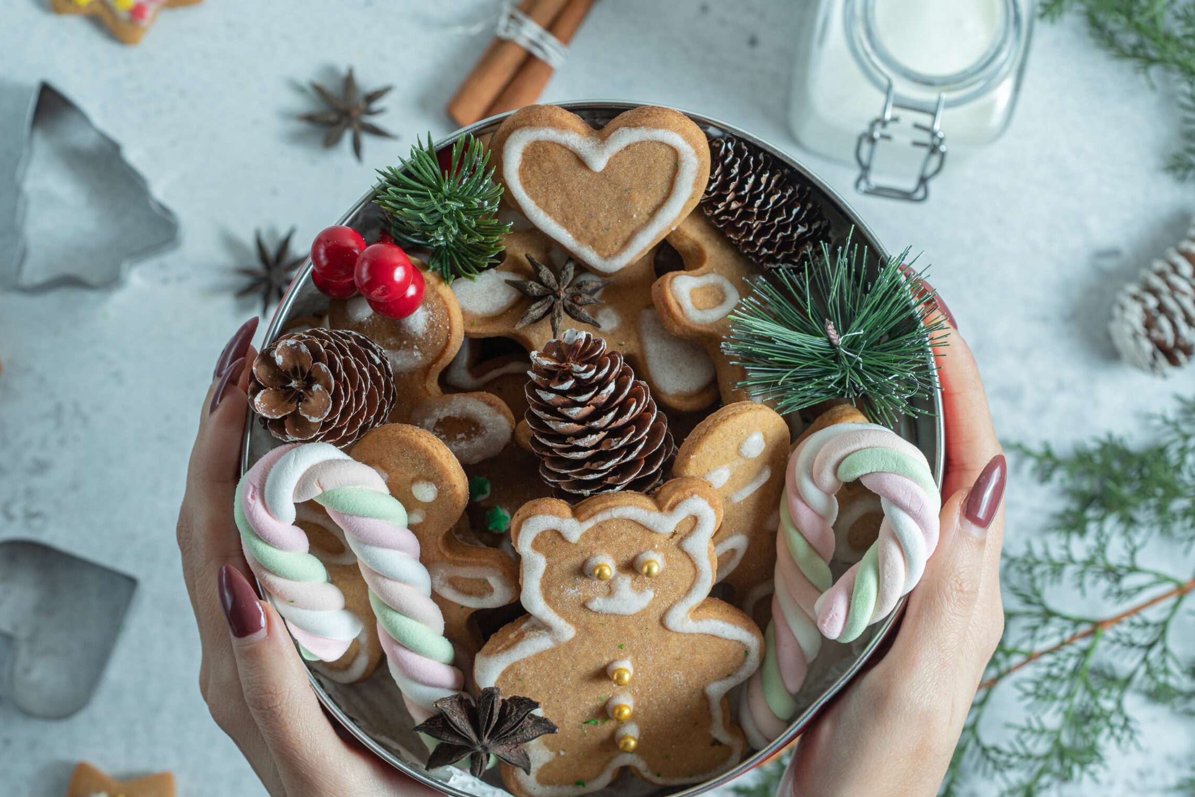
* **the heart-shaped gingerbread cookie at pixel x=602, y=179 or the metal cookie cutter at pixel x=82, y=202 farther away:** The metal cookie cutter
* **the artificial pine sprig at pixel x=839, y=335 camera distance:** 13 inches
* **the surface at x=213, y=59 vs the gingerbread cookie at pixel x=624, y=643 depth delta:** 6 inches
* **the twisted marshmallow candy cane at pixel x=818, y=545 depth:** 14 inches
* **the metal tin at pixel x=909, y=429 observed depth:** 14 inches
